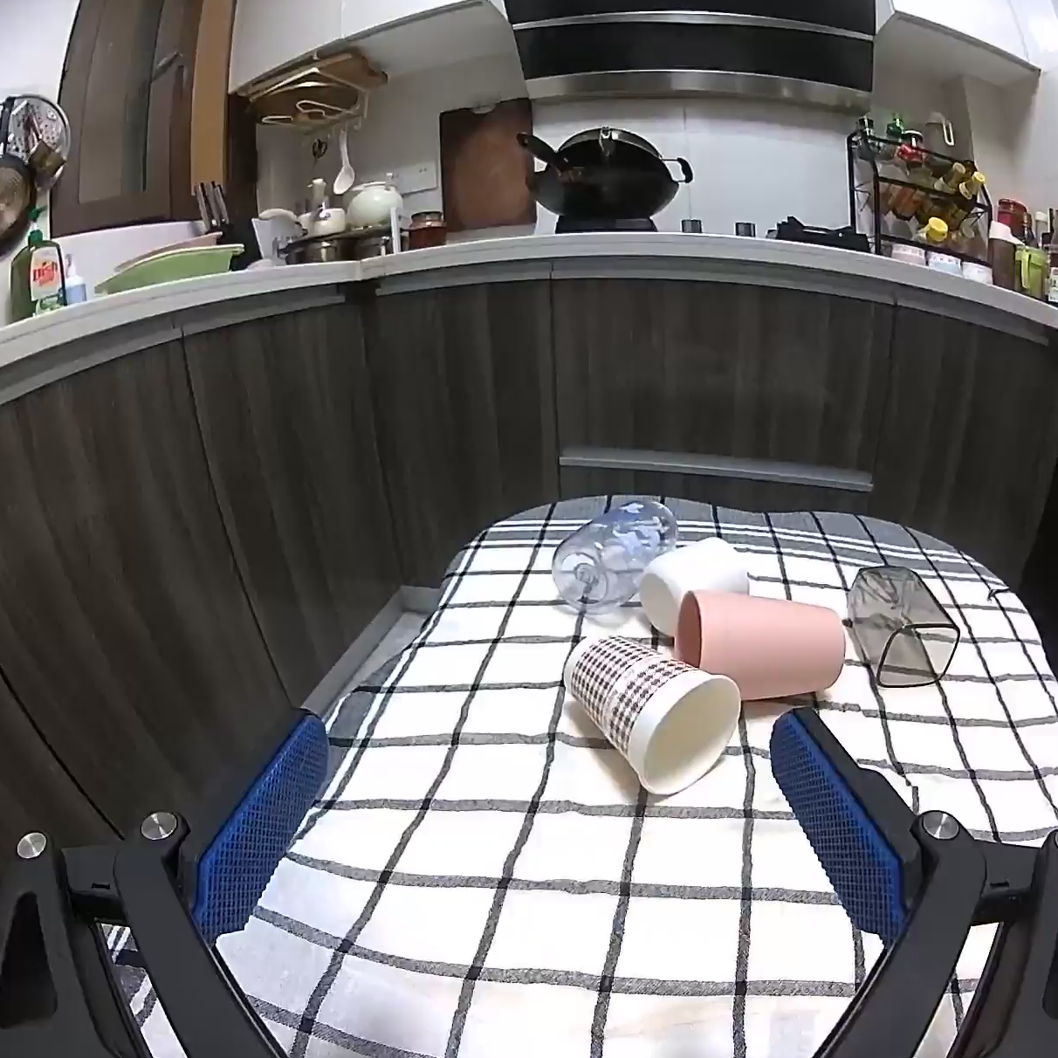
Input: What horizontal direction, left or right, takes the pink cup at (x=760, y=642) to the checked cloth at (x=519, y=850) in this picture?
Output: left
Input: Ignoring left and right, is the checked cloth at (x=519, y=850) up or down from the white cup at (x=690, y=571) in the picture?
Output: down
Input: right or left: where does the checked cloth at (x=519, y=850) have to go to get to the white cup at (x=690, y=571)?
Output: right
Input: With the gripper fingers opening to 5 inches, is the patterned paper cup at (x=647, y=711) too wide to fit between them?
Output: no
